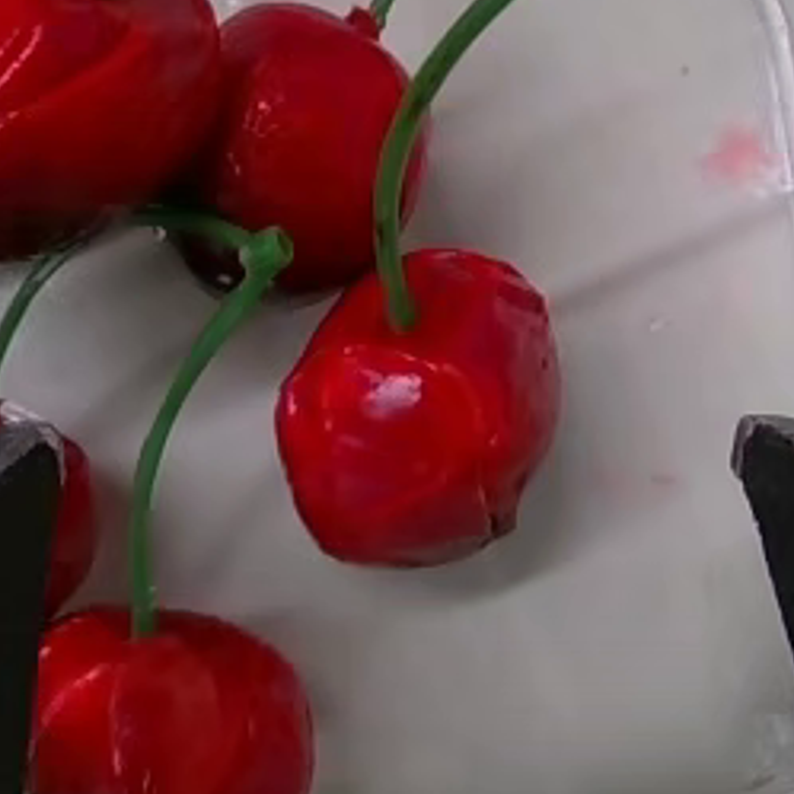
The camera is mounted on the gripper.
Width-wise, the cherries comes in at 0.026 m.
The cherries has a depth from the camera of 0.108 m.
